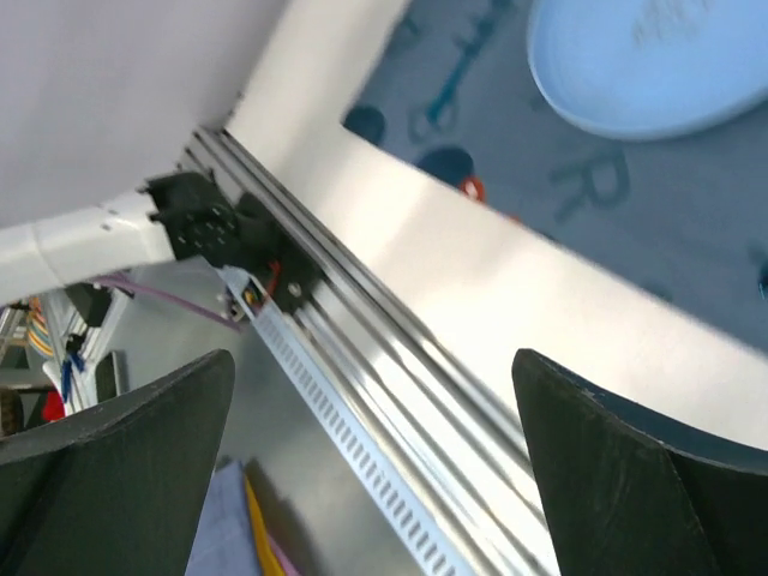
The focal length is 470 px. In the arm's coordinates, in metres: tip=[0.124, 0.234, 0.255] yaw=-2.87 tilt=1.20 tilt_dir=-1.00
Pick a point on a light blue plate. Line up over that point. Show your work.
Light blue plate: pixel (628, 69)
Where the gripper would land: (583, 381)
Offset right in the picture: about 0.056 m
Offset up in the picture: about 0.228 m
Picture right, in the arm's axes = (cos(yaw), sin(yaw)) = (cos(-2.87), sin(-2.87)) = (-0.963, -0.268)
Picture up, in the arm's axes = (-sin(yaw), cos(yaw)) = (0.268, -0.963)
Move = offset right * picture right + offset up * picture up = 0.056 * (-0.963, -0.268) + 0.228 * (0.268, -0.963) = (0.007, -0.235) m
Goal = tip + move = (0.124, 0.234) + (0.007, -0.235) = (0.131, -0.001) m
Length of the move = sqrt(0.007^2 + (-0.235)^2) = 0.235 m
Lined up already (within 0.02 m)? 0.235 >= 0.02, so no
